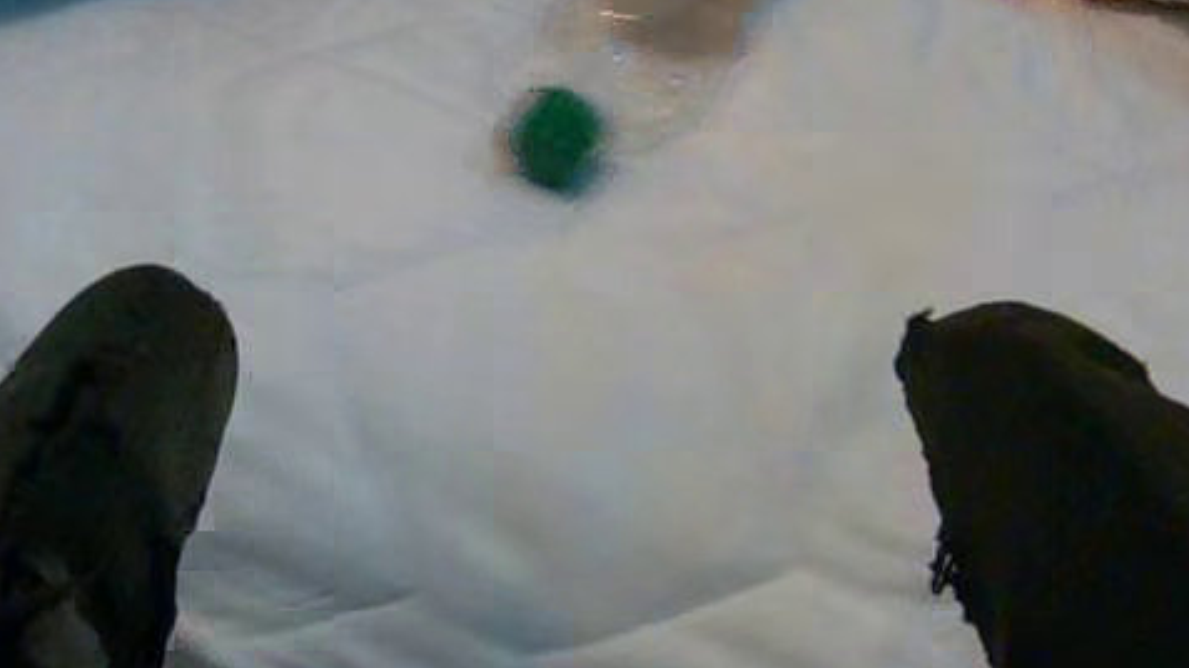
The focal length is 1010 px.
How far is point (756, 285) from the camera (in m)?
0.294
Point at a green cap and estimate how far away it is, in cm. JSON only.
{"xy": [559, 133], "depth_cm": 31.5}
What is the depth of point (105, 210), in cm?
34.9
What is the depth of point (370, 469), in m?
0.290
